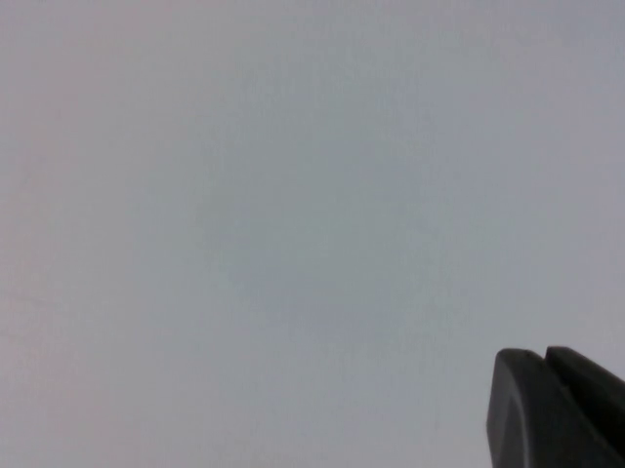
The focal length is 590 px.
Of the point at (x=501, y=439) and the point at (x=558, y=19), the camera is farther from the point at (x=558, y=19).
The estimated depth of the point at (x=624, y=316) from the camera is 13.1 inches.
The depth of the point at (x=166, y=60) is 13.7 inches.
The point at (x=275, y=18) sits 13.4 inches from the camera.
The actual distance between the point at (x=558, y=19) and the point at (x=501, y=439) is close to 11.3 inches.
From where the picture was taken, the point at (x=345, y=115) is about 13.4 inches away.
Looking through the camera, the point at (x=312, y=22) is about 13.3 inches away.
